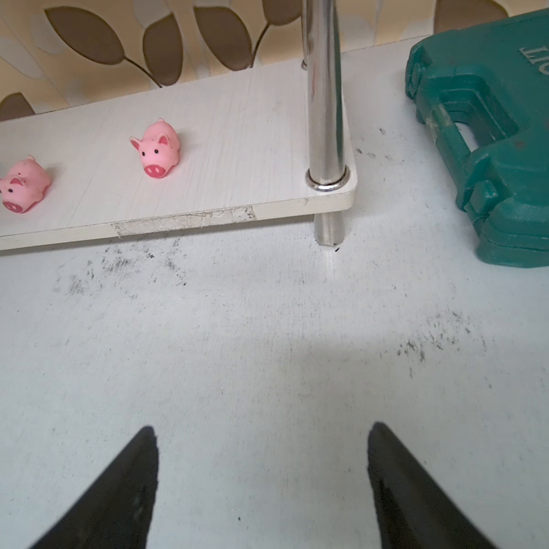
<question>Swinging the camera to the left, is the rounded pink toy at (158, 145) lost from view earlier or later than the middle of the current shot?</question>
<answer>later</answer>
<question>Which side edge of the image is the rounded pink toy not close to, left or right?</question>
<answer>right</answer>
